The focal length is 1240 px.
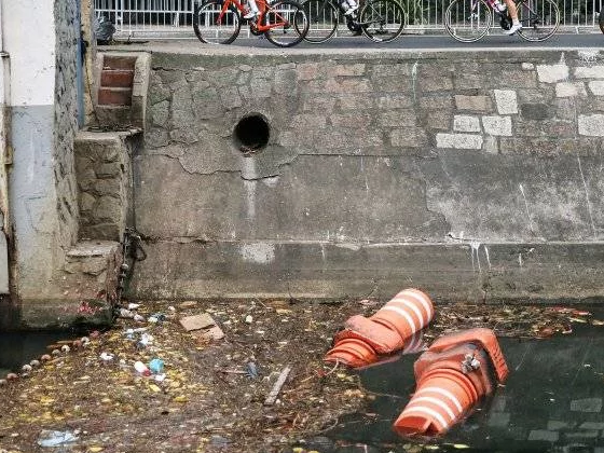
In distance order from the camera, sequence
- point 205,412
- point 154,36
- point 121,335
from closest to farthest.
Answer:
point 205,412, point 121,335, point 154,36

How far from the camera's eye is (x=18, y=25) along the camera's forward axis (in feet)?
36.1

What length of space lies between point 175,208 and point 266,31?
14.0ft

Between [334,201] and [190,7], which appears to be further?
[190,7]

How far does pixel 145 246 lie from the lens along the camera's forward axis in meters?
12.4

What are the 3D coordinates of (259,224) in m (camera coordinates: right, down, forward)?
(-0.43, -0.02, 12.51)

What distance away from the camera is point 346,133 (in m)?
12.7

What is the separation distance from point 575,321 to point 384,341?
2222 millimetres

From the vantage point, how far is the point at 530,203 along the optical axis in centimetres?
1258

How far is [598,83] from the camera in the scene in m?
12.9

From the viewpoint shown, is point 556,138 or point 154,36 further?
point 154,36

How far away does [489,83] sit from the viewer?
12864mm

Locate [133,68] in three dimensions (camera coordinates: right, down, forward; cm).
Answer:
(-177, -166, 1293)

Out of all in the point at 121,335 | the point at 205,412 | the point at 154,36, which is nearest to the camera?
the point at 205,412

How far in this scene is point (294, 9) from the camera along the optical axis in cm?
1613

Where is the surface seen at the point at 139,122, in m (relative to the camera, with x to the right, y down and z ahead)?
(-1.66, -1.06, 12.59)

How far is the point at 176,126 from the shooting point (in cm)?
1268

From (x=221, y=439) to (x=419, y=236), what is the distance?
445 cm

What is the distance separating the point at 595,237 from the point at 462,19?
5.86 metres

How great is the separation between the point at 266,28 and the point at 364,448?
8509 millimetres

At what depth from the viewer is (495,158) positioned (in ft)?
41.6

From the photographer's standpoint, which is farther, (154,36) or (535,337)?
(154,36)

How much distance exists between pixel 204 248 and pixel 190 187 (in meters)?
0.66
